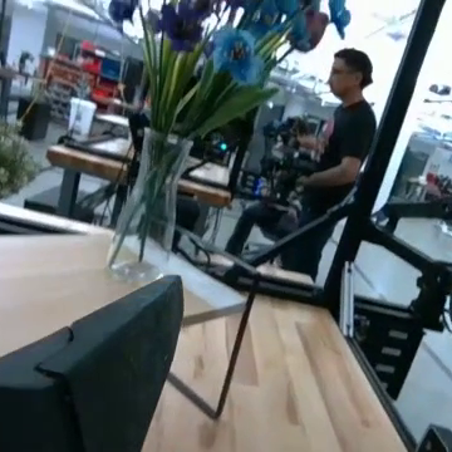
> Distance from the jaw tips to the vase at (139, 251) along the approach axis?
0.275 m
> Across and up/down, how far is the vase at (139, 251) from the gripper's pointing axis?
Left 0.157 m, down 0.103 m
